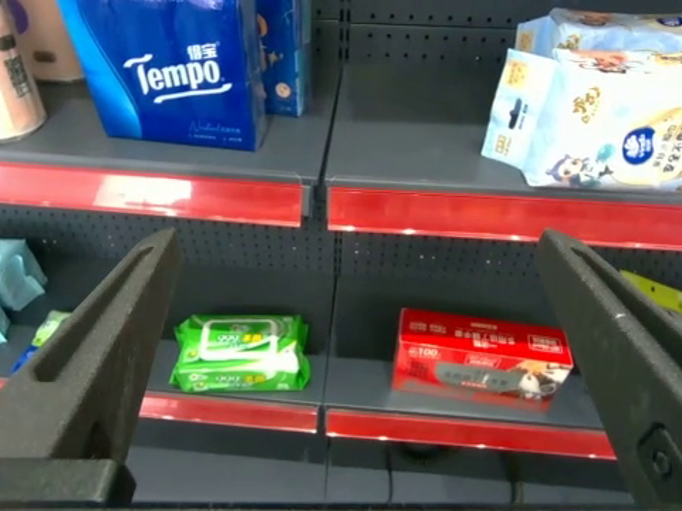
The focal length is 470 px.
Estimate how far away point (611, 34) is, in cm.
42.9
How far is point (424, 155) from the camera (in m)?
0.46
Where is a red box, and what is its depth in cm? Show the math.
Pixel: (489, 361)
Edges: (398, 347), (569, 372)
Apparent size = sqrt((569 - 398)^2 + (372 - 347)^2) = 173 px
Actual size: about 23.2 cm
Distance from the camera = focal length * actual size / apparent size = 470 * 23.2 / 173 = 63.0 cm
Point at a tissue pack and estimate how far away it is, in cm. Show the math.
Pixel: (166, 51)
Edges: (85, 75), (259, 75)
Apparent size = 259 - 85 = 174 px
Actual size: about 15.8 cm
Distance from the camera = focal length * actual size / apparent size = 470 * 15.8 / 174 = 42.7 cm
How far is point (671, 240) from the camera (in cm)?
41.7
